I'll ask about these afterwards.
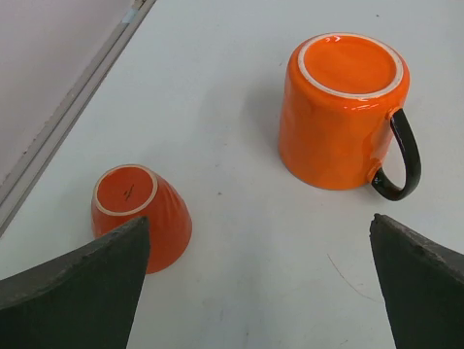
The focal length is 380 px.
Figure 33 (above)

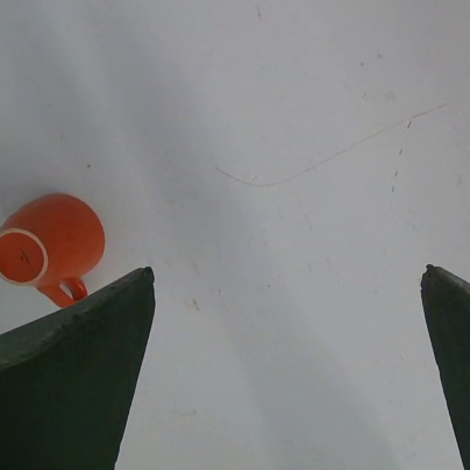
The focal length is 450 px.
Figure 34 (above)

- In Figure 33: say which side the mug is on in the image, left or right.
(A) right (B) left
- A
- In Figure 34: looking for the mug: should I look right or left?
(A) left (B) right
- A
